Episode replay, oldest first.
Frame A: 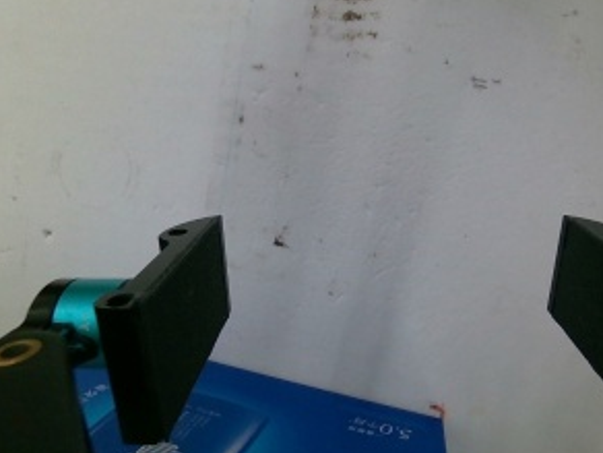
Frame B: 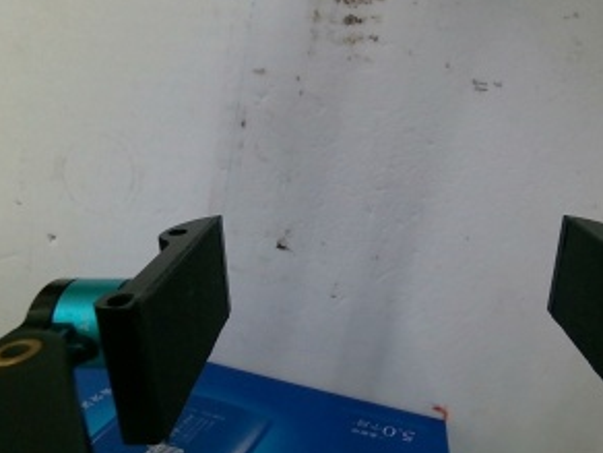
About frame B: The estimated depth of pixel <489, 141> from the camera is 24 cm.
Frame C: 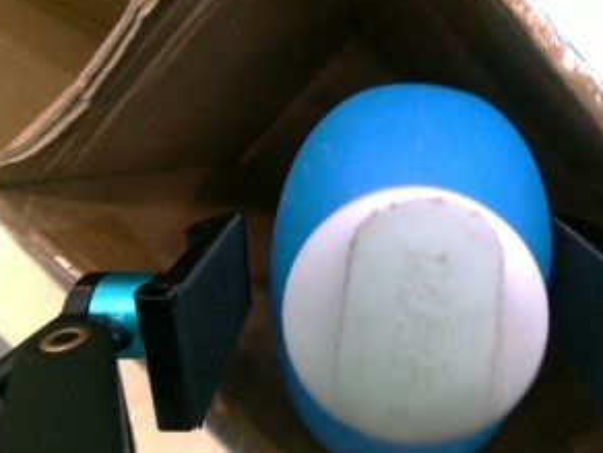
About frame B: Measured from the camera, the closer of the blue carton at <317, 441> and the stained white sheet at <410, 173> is the blue carton.
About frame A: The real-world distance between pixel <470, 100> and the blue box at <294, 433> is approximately 20 cm.
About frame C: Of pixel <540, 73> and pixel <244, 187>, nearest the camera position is pixel <540, 73>.
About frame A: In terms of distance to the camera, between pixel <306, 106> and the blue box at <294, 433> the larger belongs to pixel <306, 106>.
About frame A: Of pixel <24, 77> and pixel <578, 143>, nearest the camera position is pixel <578, 143>.
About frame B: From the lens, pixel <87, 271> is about 30 cm away.
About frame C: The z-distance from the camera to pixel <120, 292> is 8 cm.
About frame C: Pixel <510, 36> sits 8 cm from the camera.
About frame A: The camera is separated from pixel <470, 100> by 24 cm.
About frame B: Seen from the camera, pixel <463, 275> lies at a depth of 25 cm.
